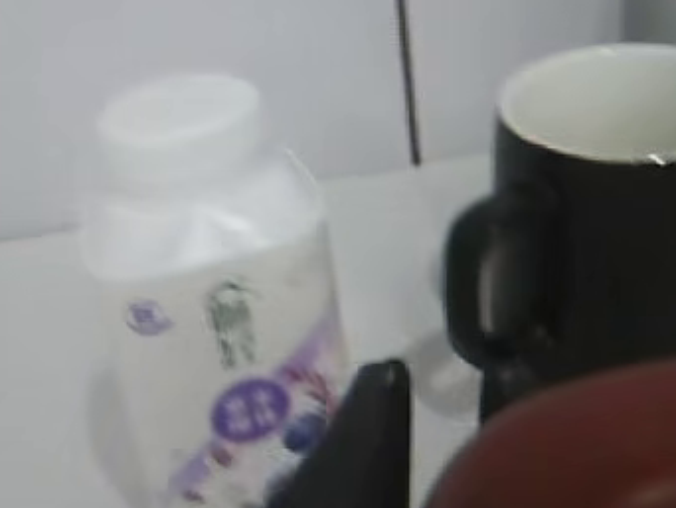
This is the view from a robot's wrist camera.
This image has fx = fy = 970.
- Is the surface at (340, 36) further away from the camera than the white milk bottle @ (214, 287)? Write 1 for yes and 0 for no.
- 1
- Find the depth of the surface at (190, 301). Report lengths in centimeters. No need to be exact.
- Maybe 23 cm.
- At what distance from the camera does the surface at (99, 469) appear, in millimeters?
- That's 305 mm.
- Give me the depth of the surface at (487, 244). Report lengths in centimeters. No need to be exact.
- About 26 cm from the camera.
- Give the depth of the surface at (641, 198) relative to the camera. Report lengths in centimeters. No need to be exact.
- It's 25 cm away.
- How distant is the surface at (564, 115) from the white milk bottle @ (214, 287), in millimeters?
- The distance is about 142 mm.
